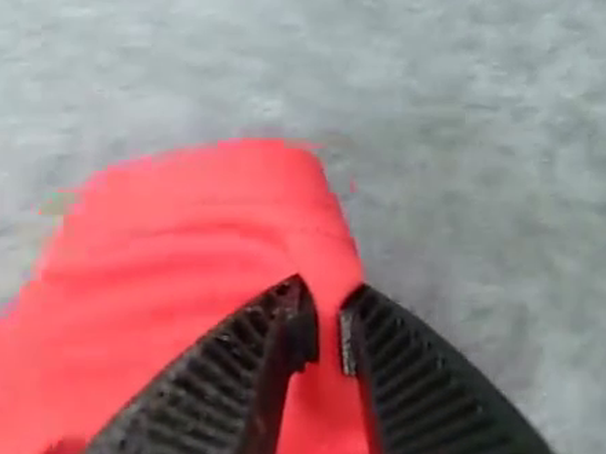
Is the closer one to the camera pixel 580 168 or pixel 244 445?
pixel 244 445

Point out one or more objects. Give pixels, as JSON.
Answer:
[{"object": "red shirt", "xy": [185, 264]}]

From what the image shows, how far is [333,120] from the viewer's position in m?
0.189

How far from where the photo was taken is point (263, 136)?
0.622 feet

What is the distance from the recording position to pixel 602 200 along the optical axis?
184 mm

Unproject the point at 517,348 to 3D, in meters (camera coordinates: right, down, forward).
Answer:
(0.064, 0.037, 0.185)

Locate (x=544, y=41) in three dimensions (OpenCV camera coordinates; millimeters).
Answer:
(73, -56, 186)

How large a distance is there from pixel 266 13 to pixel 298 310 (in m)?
0.108

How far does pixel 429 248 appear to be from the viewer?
0.186m

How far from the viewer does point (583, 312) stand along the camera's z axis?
0.184 meters

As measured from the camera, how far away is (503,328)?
0.185 meters

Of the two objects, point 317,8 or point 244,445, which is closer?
point 244,445

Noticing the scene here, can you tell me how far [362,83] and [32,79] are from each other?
0.337 feet

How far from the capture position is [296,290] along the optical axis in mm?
127

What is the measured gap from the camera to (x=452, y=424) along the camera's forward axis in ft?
0.300

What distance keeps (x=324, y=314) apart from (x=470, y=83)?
3.76 inches

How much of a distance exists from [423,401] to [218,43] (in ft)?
0.437
